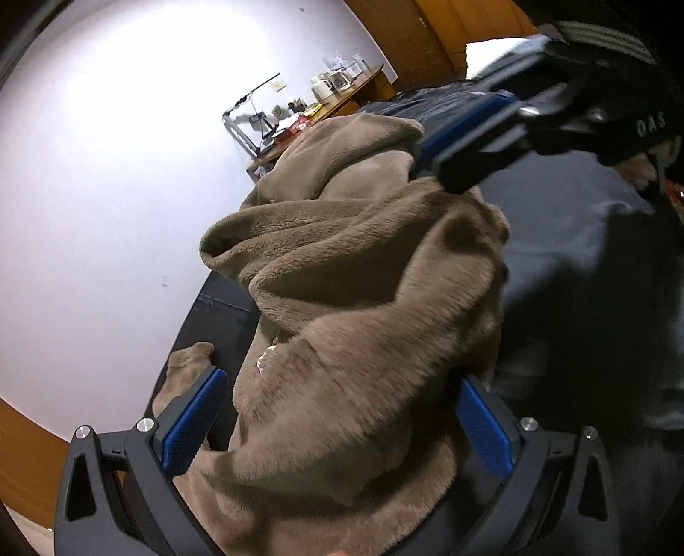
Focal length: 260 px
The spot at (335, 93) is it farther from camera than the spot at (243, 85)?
yep
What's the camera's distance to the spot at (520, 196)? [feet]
0.6 ft
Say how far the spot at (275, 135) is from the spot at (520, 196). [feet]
5.7 ft
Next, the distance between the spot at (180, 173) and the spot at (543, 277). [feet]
5.7 ft
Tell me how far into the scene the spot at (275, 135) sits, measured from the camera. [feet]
5.0 ft
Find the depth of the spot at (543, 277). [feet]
0.5 ft
